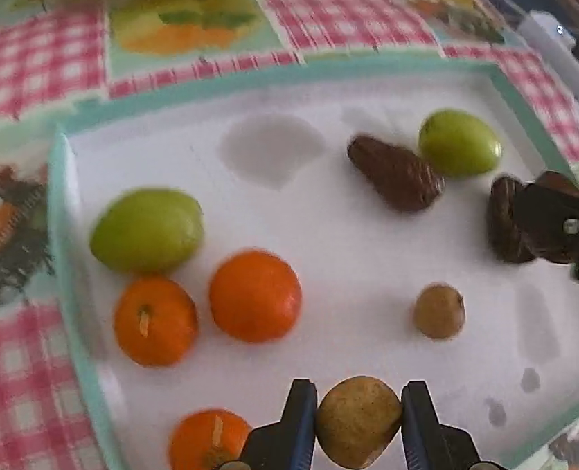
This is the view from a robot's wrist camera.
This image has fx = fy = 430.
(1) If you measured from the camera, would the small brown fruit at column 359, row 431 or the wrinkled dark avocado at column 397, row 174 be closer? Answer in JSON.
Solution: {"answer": "small brown fruit"}
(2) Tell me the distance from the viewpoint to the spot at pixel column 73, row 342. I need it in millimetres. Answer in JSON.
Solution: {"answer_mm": 147}
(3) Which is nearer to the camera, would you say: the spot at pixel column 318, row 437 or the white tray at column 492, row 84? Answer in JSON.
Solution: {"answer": "spot at pixel column 318, row 437"}
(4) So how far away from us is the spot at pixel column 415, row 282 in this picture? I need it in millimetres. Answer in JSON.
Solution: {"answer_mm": 211}
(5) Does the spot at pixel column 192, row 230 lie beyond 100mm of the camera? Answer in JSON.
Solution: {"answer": true}
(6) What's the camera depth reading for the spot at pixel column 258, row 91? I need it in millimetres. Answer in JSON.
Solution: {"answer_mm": 234}
